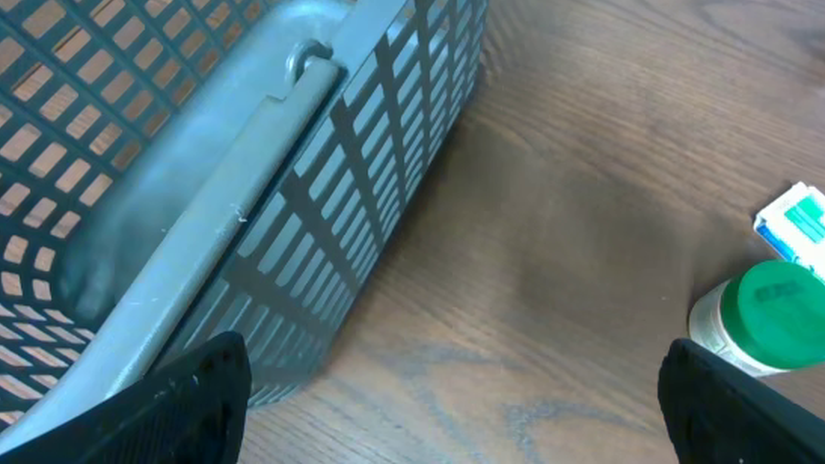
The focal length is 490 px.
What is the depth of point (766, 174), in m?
0.434
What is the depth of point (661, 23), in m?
0.514
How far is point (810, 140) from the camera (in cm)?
44.6
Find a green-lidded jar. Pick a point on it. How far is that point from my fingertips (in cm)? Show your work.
Where the fingertips would meet: at (451, 367), depth ~ 9.5 cm
Green-lidded jar: at (769, 321), depth ~ 29.9 cm
Ahead = object depth - fingertip depth = 29.9 - 9.5 = 20.4 cm
Right of the fingertips ~ 19.4 cm
Down from the fingertips ~ 4.5 cm
Straight-line distance = sqrt(ahead**2 + right**2 + down**2) = sqrt(20.4**2 + 19.4**2 + 4.5**2) = 28.5 cm
